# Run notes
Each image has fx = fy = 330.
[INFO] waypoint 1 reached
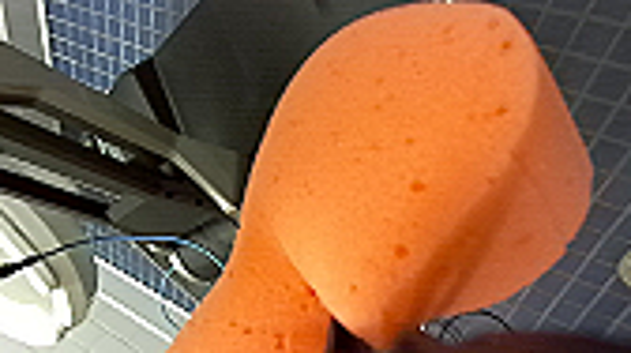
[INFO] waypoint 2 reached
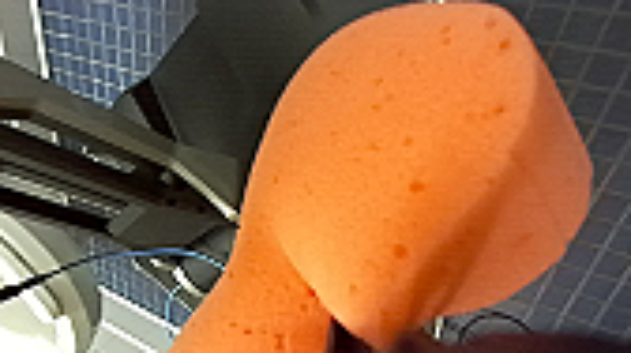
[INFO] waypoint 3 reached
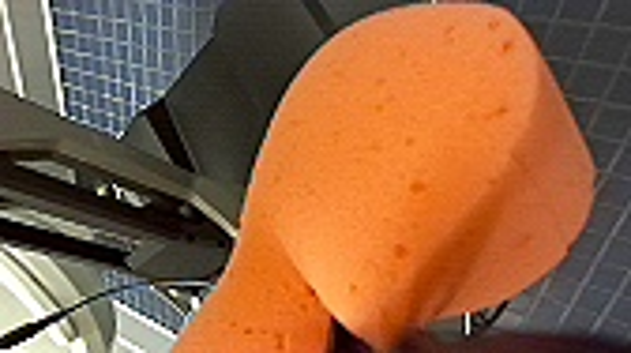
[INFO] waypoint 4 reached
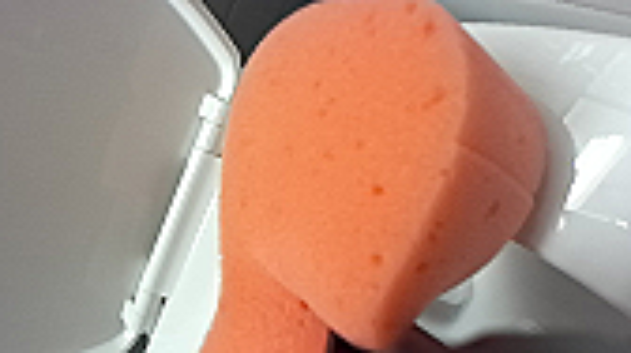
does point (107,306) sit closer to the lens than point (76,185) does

No.

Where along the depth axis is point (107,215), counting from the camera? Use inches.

About 9.6 inches.

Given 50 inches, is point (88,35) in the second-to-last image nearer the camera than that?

Yes.

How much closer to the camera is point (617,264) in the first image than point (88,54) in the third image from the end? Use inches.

14.6 inches.

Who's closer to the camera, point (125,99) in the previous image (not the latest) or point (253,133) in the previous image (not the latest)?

Point (253,133) in the previous image (not the latest).

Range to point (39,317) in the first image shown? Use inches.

About 27.1 inches.

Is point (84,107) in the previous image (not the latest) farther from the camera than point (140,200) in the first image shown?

Yes.

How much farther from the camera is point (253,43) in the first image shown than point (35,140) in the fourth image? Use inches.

7.9 inches.

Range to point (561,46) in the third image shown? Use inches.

About 19.1 inches.

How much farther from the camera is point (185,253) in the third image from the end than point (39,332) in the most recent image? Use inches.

6.1 inches.

